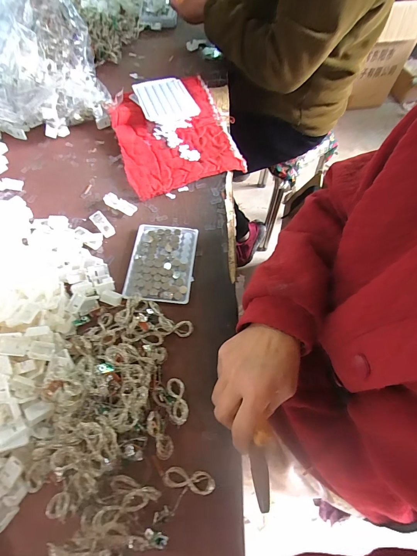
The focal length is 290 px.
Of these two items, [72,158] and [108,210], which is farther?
[72,158]

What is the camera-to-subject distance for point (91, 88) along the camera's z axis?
1.930 feet

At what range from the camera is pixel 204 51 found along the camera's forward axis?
2.375 feet

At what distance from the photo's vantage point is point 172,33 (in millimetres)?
775

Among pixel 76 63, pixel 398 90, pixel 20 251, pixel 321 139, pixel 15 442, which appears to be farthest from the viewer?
pixel 398 90

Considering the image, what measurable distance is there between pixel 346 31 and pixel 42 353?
78.4 cm

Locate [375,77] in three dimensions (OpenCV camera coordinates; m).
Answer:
(0.909, -1.089, 1.558)

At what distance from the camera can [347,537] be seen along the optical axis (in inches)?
20.78

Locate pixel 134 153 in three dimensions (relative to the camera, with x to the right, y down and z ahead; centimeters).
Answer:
(-13.8, -23.2, 53.4)

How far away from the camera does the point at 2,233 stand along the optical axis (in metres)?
0.442

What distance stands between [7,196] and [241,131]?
1.978 feet

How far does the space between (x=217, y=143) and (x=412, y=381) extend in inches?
19.52

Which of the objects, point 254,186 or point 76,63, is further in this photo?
point 254,186

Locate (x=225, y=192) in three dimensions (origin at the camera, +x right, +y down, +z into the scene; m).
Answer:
(0.029, -0.149, 0.502)

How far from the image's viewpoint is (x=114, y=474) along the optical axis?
0.299m

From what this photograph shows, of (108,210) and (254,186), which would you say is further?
(254,186)

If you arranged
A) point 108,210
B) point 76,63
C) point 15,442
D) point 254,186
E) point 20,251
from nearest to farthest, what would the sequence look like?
point 15,442
point 20,251
point 108,210
point 76,63
point 254,186

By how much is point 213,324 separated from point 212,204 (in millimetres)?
212

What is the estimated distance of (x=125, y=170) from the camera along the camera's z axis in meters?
0.511

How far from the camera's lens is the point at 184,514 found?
11.74 inches

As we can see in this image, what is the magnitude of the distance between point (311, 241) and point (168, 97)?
0.453 meters

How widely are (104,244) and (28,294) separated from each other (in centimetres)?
13.2

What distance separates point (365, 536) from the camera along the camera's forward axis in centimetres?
52.4
